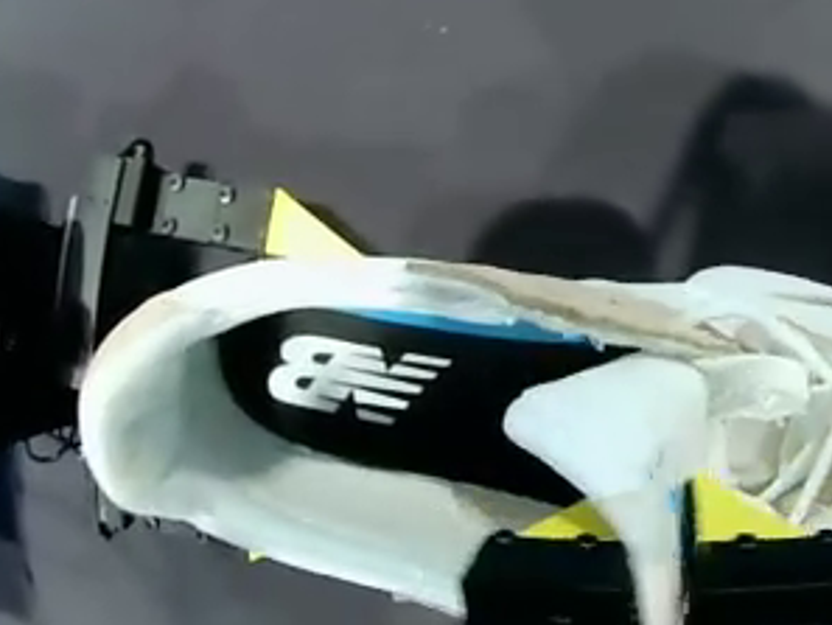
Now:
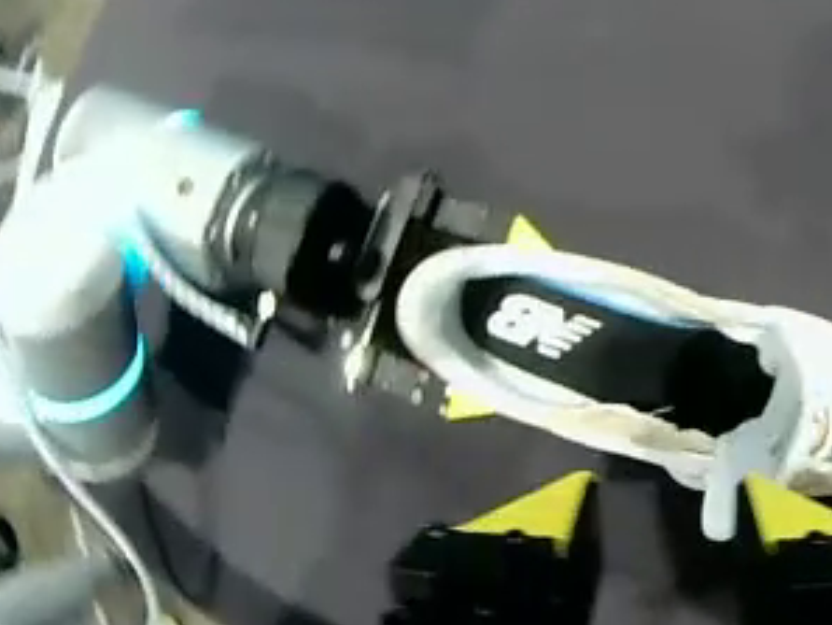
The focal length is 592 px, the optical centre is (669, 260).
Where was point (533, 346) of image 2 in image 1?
[349, 410]
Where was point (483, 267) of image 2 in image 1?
[225, 314]
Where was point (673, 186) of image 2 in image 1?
[538, 97]
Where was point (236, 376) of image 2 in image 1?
[12, 493]
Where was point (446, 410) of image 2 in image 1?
[255, 548]
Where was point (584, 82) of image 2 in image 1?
out of view
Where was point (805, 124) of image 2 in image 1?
out of view
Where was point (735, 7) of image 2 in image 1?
out of view
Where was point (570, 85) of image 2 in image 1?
out of view
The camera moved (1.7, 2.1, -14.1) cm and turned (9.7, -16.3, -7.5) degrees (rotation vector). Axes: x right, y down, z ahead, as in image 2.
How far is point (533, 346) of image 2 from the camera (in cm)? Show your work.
In image 1: (349, 410)
Lens distortion: too large to triangulate
Depth ≈ 32.1 cm
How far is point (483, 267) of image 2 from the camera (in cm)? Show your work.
In image 1: (225, 314)
Lens distortion: too large to triangulate
Depth ≈ 27.2 cm
